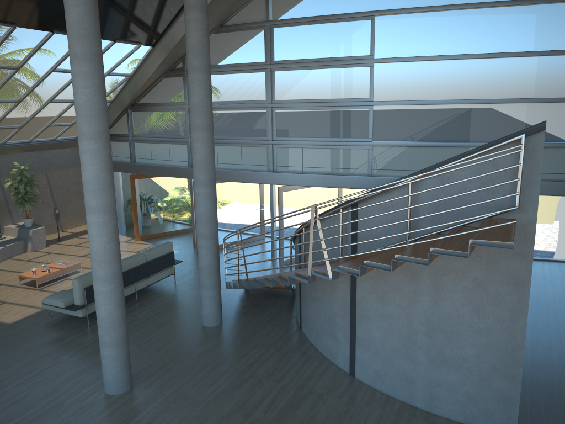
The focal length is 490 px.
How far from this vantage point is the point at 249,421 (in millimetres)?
6098

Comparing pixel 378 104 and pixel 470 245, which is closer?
pixel 470 245

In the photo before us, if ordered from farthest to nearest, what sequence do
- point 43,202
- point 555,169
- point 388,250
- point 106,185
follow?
point 43,202
point 555,169
point 106,185
point 388,250

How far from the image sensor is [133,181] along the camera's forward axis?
1413 cm

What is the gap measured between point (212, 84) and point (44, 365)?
7676 millimetres

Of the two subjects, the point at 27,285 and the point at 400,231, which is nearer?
the point at 400,231

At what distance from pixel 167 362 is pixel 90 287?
2286mm

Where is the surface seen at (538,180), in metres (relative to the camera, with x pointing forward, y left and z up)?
(5.08, -2.65, 0.33)

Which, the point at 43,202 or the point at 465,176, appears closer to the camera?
the point at 465,176

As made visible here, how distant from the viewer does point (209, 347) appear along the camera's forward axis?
26.2 ft

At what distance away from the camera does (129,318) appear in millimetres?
9163

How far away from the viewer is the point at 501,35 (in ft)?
31.9

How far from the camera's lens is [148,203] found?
14497 millimetres

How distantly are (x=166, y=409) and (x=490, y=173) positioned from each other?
491 cm

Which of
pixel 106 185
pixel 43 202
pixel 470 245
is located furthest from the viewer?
pixel 43 202

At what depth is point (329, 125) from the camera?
11258mm

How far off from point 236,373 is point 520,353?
3837 mm

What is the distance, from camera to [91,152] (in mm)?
6015

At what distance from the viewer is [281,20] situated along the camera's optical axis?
11173mm

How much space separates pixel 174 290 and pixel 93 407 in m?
4.16

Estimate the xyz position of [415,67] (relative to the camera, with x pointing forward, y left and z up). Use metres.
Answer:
(10.33, -2.80, 3.05)

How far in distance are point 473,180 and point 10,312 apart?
8795 millimetres

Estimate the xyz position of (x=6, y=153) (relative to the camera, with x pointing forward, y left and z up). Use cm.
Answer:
(1293, 730, 155)
